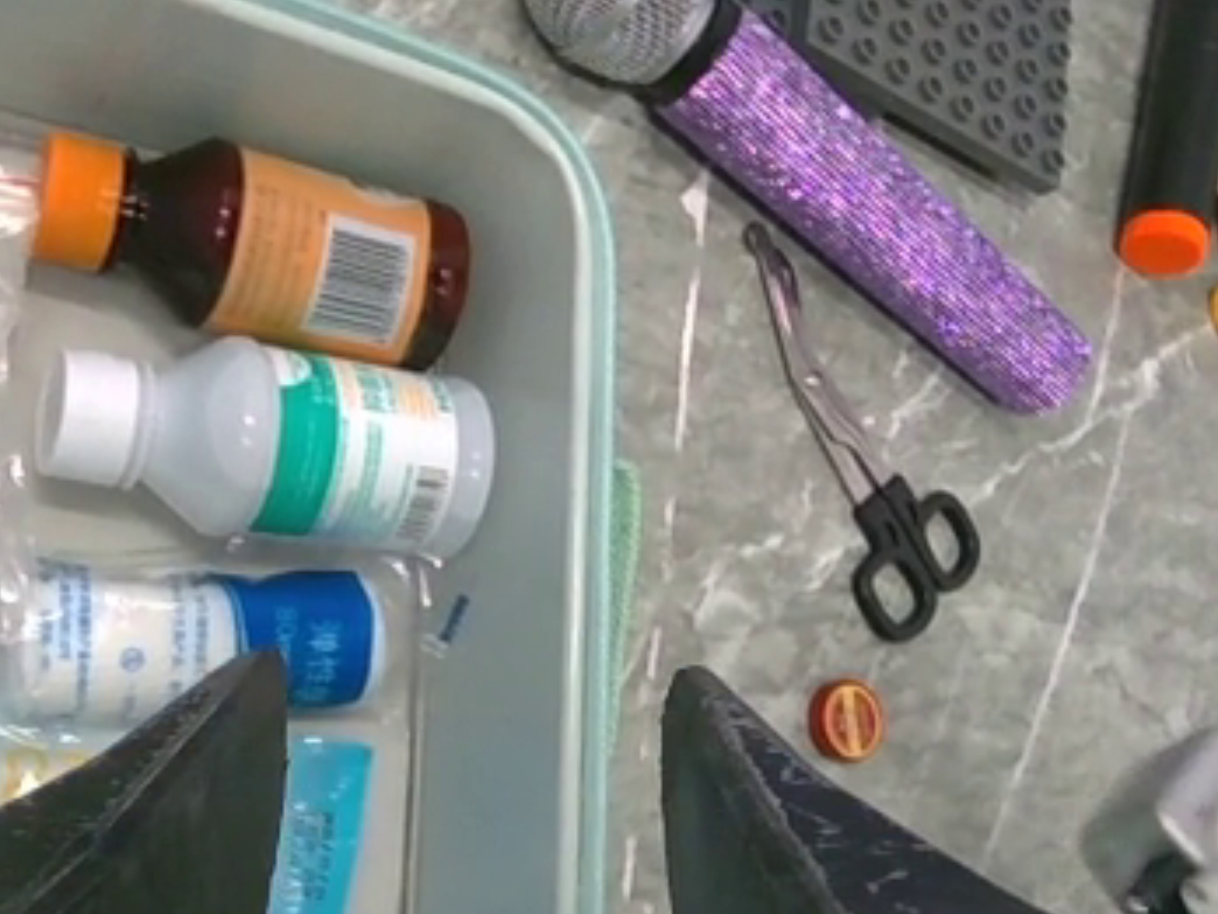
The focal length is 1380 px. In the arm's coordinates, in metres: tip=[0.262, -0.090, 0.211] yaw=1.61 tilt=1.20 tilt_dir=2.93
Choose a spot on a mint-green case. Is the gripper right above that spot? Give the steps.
Mint-green case: pixel (582, 379)
Spot straight below the gripper: (38, 775)
Error right in the picture: about 0.093 m
Error up in the picture: about 0.089 m
Picture right, in the arm's axes = (cos(yaw), sin(yaw)) = (cos(1.61), sin(1.61)) = (-0.039, 0.999)
Picture up, in the arm's axes = (-sin(yaw), cos(yaw)) = (-0.999, -0.039)
Move = error right * picture right + error up * picture up = 0.093 * (-0.039, 0.999) + 0.089 * (-0.999, -0.039) = (-0.093, 0.089) m
Goal = tip + move = (0.262, -0.090) + (-0.093, 0.089) = (0.169, -0.001) m
Length of the move = sqrt((-0.093)^2 + 0.089^2) = 0.129 m
Lined up (within 0.02 m)? 0.129 >= 0.02, so no
